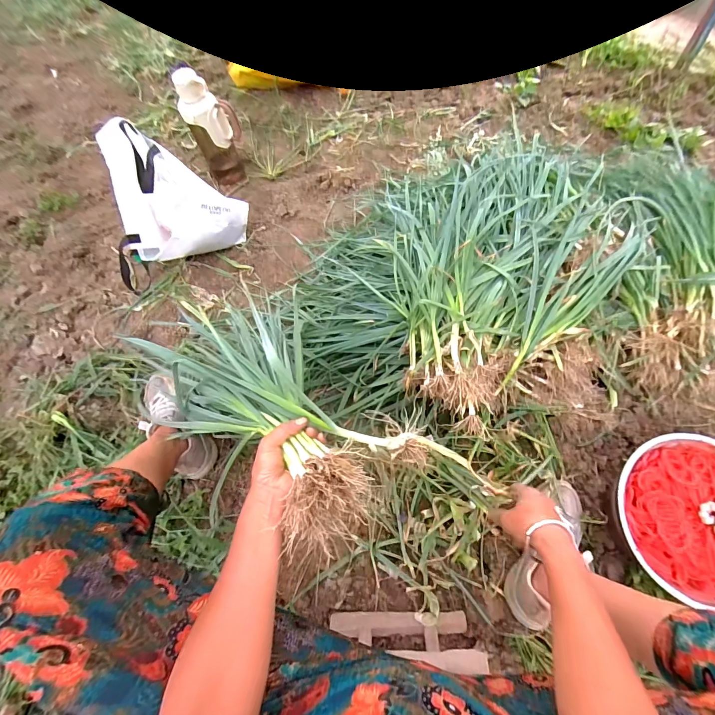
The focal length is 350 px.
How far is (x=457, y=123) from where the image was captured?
49.00 inches

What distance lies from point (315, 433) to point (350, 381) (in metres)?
0.292

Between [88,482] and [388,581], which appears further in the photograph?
[388,581]

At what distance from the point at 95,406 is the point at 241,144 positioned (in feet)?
3.134

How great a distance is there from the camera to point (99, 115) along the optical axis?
1.312m

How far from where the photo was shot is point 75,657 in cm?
29.4

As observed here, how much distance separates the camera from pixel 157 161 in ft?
2.531

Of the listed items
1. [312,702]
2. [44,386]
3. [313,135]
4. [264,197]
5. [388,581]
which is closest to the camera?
[312,702]

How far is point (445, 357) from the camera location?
61.3 cm

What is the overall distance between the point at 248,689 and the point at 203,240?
0.887 metres

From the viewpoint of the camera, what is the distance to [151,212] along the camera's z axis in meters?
0.908

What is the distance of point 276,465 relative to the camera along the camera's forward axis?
1.469ft

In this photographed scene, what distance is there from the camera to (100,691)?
298mm

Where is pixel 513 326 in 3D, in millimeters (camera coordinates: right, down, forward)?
(295, -59, 658)

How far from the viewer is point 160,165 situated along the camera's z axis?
778mm

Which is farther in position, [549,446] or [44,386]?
[44,386]

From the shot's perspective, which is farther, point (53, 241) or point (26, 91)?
point (26, 91)

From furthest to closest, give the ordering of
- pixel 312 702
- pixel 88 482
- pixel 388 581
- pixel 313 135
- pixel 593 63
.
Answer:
pixel 593 63 → pixel 313 135 → pixel 388 581 → pixel 88 482 → pixel 312 702

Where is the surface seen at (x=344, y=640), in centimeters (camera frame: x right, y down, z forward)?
(-1.5, 34.0, 41.6)

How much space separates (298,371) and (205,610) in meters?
0.303

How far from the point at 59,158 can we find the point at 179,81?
0.720 meters

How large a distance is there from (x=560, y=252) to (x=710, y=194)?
0.408 metres

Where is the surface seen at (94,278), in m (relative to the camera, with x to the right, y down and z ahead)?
(-0.753, -0.227, 0.993)
